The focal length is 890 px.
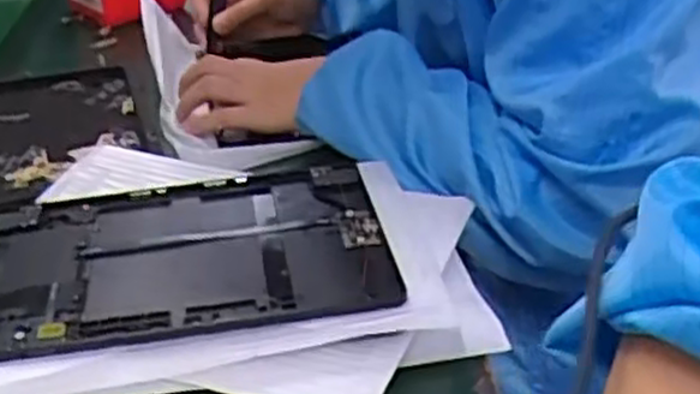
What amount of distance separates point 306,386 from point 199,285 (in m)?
0.094

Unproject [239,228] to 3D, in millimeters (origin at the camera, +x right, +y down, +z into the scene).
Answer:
(-66, 19, 526)

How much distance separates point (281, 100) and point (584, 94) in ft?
0.878

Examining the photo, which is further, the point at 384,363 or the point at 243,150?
the point at 243,150

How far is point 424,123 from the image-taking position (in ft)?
1.976

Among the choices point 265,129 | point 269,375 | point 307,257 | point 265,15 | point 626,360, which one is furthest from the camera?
point 265,15

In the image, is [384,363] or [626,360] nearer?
[626,360]

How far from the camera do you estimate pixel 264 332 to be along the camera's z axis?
44.1 centimetres

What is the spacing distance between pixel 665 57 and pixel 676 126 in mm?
40

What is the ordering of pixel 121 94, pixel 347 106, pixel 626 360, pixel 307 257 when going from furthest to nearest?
pixel 121 94
pixel 347 106
pixel 307 257
pixel 626 360

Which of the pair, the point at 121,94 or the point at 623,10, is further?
the point at 121,94

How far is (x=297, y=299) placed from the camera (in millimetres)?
464

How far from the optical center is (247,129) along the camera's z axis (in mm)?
688

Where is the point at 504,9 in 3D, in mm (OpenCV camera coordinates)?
(94, -115, 558)

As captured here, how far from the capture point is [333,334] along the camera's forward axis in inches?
17.20

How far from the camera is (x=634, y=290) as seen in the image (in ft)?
1.054

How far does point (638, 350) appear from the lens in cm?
32.6

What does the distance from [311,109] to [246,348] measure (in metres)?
0.250

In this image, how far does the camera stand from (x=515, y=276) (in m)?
0.619

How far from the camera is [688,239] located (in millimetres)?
305

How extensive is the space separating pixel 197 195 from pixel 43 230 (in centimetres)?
9.8

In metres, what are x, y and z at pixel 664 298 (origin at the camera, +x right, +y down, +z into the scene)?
(0.106, 0.034, 0.312)

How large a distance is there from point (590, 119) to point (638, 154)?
0.112ft
